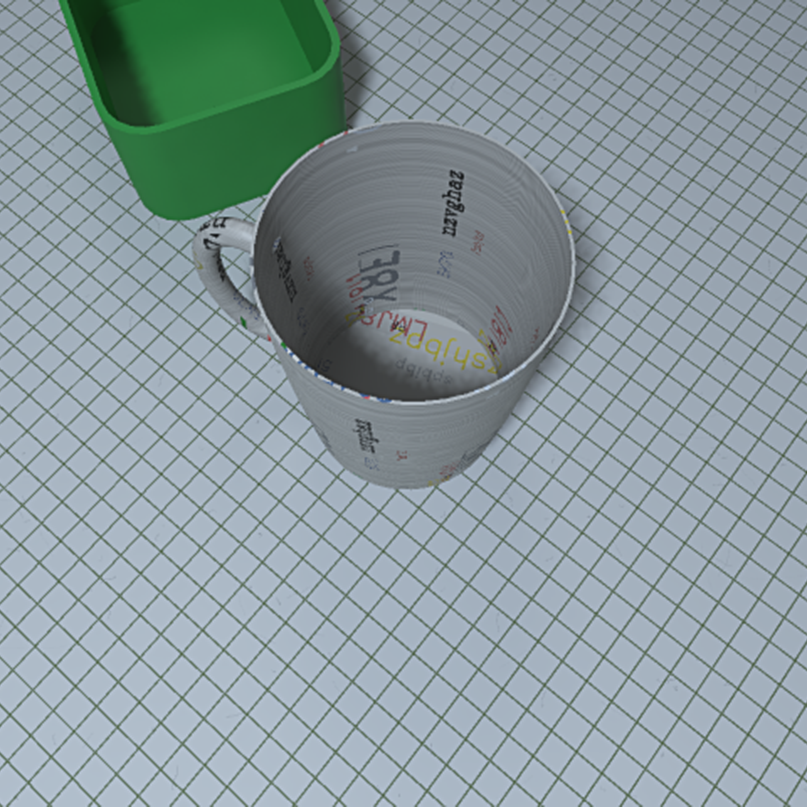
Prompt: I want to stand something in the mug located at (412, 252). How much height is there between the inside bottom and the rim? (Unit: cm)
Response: about 11.9 cm

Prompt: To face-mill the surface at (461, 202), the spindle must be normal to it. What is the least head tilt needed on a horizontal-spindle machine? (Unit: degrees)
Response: about 3 deg

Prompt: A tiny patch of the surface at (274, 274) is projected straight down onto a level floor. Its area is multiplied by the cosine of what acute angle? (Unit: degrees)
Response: about 88 deg

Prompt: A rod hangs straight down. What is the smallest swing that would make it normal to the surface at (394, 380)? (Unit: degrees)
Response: about 0 deg

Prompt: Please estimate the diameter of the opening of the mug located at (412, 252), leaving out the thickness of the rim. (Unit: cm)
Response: about 9.5 cm

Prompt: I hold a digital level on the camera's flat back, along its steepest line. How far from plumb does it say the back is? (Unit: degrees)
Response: about 70 deg

